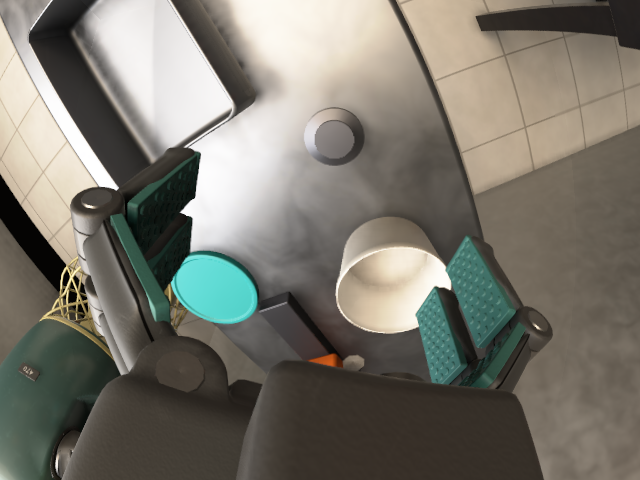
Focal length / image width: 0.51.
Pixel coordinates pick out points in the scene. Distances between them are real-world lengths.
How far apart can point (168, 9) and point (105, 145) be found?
0.417 ft

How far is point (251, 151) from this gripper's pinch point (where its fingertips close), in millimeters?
172

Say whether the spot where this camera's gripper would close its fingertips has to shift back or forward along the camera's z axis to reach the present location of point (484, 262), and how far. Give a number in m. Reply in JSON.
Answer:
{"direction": "back", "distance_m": 0.023}

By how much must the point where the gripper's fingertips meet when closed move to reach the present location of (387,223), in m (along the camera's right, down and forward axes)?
(0.060, -0.017, 0.153)

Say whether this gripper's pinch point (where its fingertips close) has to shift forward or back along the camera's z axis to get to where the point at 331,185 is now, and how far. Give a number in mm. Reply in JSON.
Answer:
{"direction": "forward", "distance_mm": 154}

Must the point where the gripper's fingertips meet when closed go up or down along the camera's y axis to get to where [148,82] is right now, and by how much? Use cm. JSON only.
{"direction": "up", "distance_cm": 14.1}

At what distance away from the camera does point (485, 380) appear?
0.215 feet

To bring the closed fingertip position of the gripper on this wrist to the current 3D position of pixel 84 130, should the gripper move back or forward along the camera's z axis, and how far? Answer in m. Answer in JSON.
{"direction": "forward", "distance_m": 0.074}

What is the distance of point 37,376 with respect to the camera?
19.49 inches

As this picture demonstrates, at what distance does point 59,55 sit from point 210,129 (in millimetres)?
180

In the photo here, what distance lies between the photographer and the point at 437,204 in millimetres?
293

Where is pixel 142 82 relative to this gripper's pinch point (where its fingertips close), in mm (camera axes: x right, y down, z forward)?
(-159, -142, 101)

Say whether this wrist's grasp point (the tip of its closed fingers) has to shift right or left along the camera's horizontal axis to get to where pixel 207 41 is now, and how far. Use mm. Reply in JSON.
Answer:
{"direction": "left", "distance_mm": 79}

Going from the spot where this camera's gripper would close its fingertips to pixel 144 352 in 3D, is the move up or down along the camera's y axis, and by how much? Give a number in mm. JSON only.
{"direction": "down", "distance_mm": 17}

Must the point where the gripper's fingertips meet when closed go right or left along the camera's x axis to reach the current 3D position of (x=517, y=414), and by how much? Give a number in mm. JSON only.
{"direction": "right", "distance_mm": 21}

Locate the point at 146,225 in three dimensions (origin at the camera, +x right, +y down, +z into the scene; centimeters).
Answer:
(-5.1, -0.4, 8.7)

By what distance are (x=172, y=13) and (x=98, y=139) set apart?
0.12 metres

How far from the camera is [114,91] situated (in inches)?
9.46

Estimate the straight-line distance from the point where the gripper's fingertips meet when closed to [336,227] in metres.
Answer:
0.18

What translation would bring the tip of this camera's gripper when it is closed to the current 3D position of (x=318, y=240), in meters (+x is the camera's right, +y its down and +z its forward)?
(-0.003, -0.001, 0.187)
